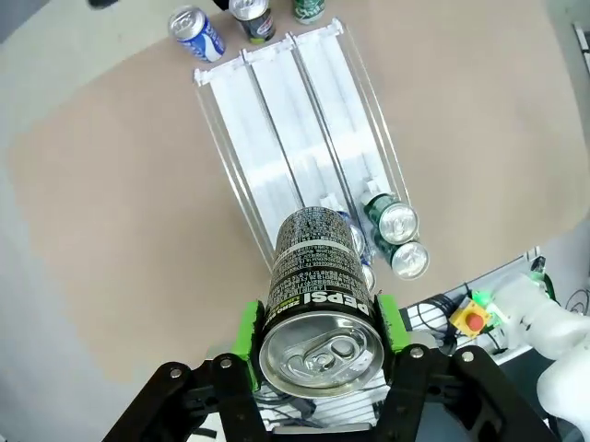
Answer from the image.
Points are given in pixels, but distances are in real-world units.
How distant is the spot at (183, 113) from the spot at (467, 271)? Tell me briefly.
The spot at (467, 271) and the spot at (183, 113) are 0.580m apart.
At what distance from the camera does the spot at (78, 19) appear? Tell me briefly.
Measured from the camera, the spot at (78, 19) is 0.435m away.
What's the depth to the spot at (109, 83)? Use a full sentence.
The camera sees the spot at (109, 83) at a depth of 0.476m.
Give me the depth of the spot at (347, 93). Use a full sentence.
The distance between the camera and the spot at (347, 93) comes out to 0.490m.
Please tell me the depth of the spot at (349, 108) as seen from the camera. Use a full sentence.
Seen from the camera, the spot at (349, 108) lies at a depth of 0.496m.
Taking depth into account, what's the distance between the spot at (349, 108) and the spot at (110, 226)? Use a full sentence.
The direct distance between the spot at (349, 108) and the spot at (110, 226) works out to 0.469m.
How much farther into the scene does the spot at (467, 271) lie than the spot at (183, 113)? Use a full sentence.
The range offset of the spot at (467, 271) beyond the spot at (183, 113) is 0.079m.
